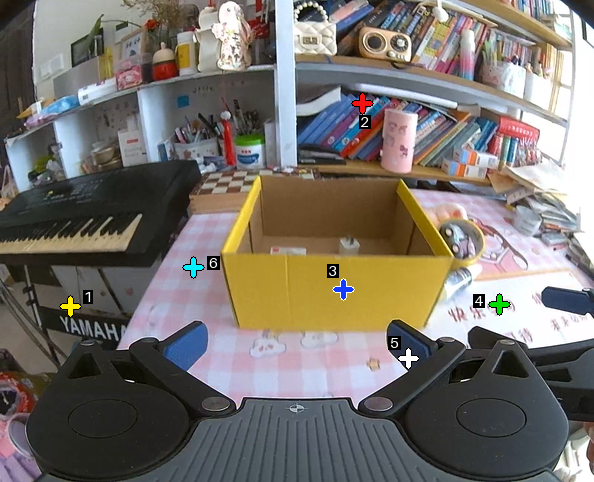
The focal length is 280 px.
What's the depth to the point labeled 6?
42.8 cm.

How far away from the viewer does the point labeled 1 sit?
102.7 cm.

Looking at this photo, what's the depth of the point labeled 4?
34.9 cm.

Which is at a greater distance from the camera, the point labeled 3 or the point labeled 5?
The point labeled 3.

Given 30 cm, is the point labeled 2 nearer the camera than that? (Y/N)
N.

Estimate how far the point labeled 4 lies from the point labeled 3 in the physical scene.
28.3 cm.

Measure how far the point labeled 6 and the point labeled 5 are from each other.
38.8 cm.

